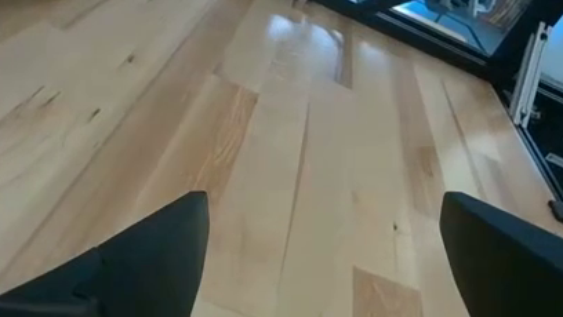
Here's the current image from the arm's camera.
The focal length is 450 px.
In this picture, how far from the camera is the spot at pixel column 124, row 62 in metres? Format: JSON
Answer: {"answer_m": 0.335}
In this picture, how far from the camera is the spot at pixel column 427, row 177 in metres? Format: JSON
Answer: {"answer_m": 0.385}
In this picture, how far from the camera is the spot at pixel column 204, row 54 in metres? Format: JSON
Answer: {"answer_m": 0.391}
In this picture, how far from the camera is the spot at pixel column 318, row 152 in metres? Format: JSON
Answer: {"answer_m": 0.347}
